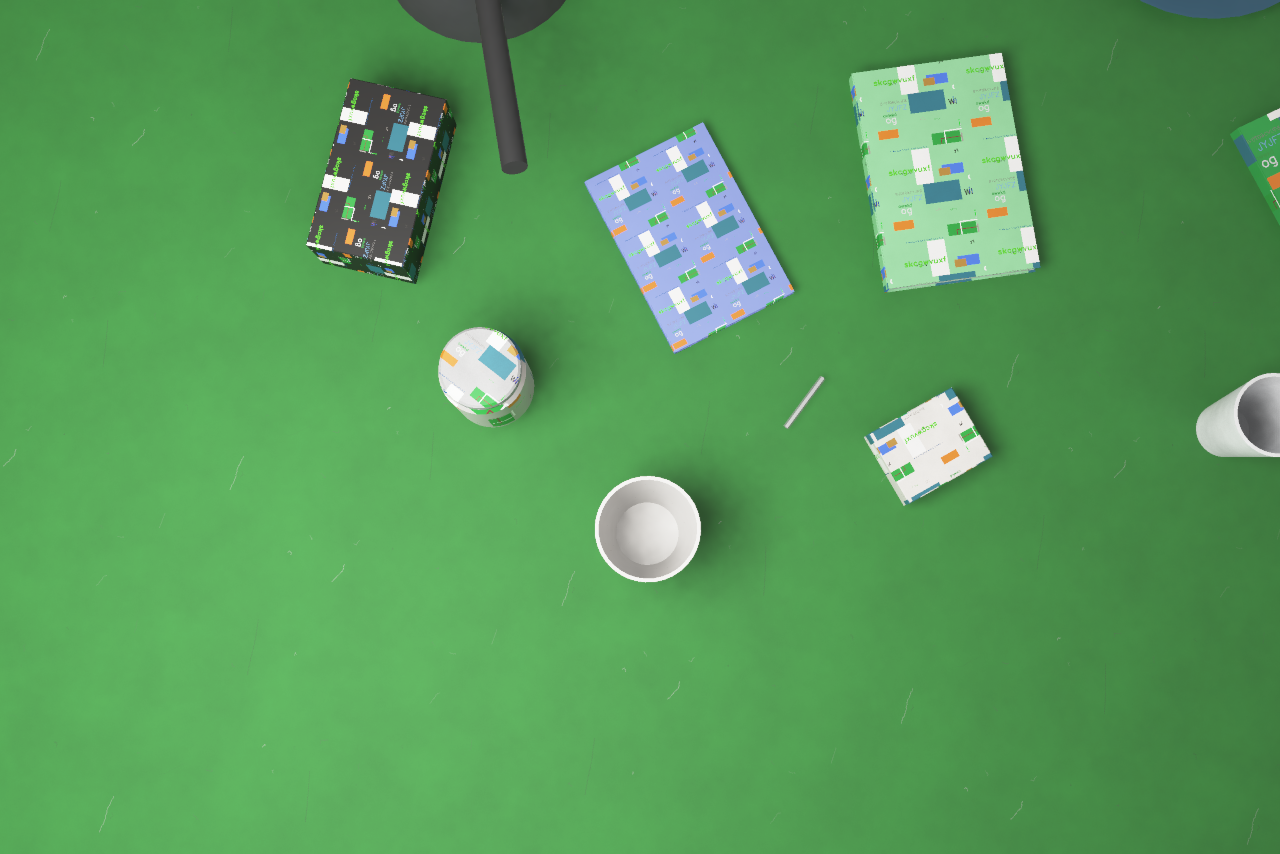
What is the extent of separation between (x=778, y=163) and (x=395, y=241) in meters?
0.360

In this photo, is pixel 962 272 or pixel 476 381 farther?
pixel 962 272

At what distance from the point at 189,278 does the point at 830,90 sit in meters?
0.619

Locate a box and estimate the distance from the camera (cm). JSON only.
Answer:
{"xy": [928, 446], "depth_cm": 121.3}

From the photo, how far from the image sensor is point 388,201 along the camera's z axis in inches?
47.20

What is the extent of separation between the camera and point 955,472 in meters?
1.211

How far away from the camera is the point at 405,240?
1.195m

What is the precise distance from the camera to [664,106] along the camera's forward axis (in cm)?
128.0

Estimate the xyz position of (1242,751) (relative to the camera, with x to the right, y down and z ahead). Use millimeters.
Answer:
(531, 286, 1208)

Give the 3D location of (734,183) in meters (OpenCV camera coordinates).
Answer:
(0.087, -0.224, 1.262)

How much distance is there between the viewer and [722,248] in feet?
4.115

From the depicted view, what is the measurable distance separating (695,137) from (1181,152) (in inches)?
17.80

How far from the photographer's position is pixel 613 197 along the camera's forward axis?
1.260 meters

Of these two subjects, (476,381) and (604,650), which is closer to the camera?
(476,381)

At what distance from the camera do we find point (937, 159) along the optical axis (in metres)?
1.256

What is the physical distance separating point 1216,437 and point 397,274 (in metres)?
0.736

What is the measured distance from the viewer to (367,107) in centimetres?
120.9
